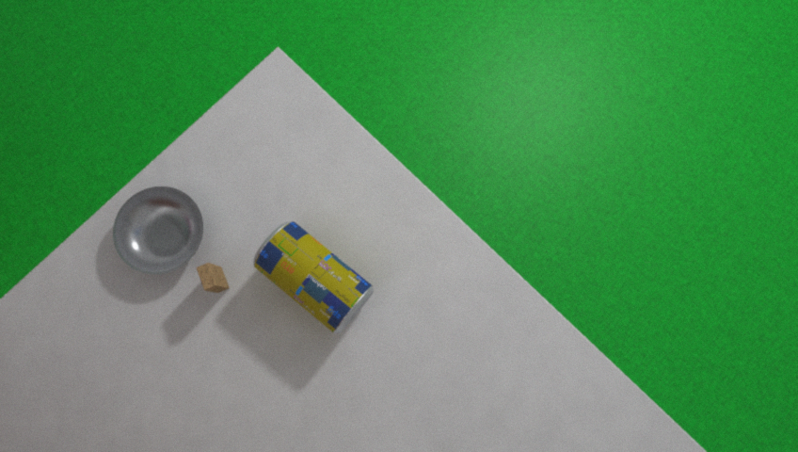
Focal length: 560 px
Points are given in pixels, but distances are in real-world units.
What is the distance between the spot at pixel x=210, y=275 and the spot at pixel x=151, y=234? 0.109 m
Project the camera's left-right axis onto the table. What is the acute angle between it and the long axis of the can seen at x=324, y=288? 39 deg
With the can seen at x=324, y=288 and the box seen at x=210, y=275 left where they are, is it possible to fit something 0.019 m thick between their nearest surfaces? Yes
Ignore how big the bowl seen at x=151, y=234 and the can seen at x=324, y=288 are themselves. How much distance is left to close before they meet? 0.067 m
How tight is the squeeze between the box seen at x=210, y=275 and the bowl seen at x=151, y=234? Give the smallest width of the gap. 0.019 m
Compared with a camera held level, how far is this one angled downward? 80 deg
